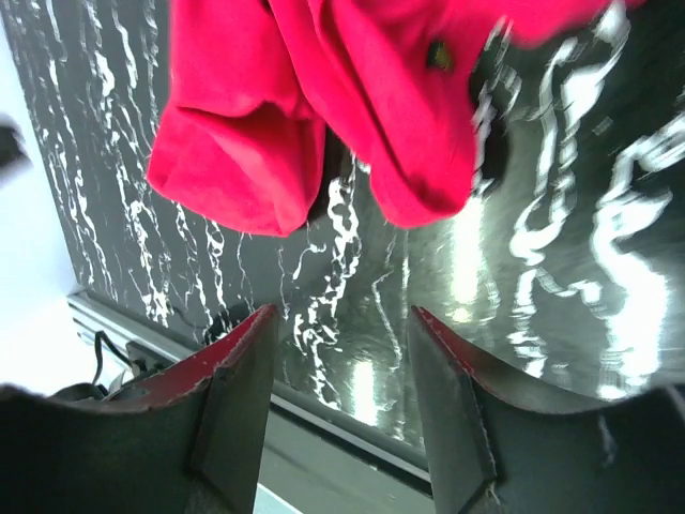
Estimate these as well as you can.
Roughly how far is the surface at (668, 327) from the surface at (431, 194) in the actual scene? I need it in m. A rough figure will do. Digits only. 0.13
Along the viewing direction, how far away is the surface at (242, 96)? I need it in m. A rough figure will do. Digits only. 0.21
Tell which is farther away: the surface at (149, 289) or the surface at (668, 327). surface at (149, 289)
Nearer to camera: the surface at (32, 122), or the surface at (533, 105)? surface at (533, 105)
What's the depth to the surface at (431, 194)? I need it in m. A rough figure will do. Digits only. 0.22
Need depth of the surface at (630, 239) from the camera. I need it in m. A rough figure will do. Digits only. 0.20
